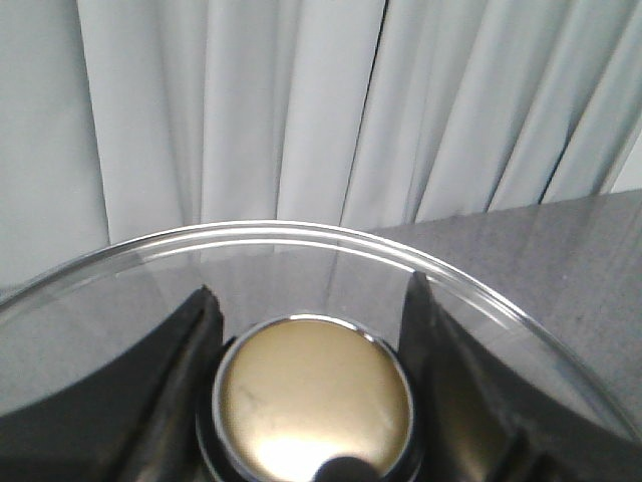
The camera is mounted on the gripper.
which nearer the spot at pixel (193, 126) vs the spot at pixel (2, 90) = spot at pixel (2, 90)
larger camera distance the spot at pixel (365, 352) or the spot at pixel (23, 99) = spot at pixel (23, 99)
depth reading for the spot at pixel (580, 256) (centimetres) = 70.2
depth to the spot at pixel (351, 254) (centimetres) = 22.1
